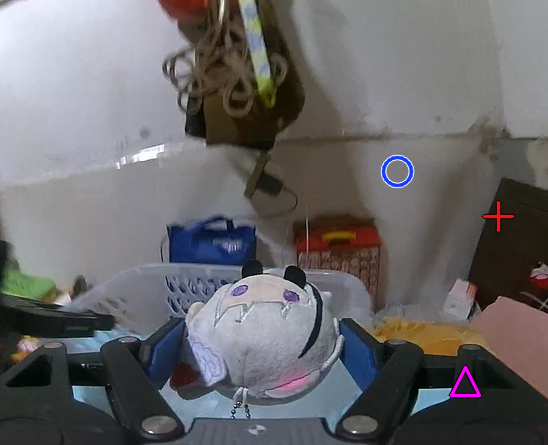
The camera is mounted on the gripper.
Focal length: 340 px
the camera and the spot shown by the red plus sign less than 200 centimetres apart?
Yes

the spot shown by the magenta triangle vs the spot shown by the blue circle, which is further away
The spot shown by the blue circle

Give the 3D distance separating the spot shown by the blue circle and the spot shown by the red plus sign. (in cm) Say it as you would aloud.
Thirty-nine centimetres

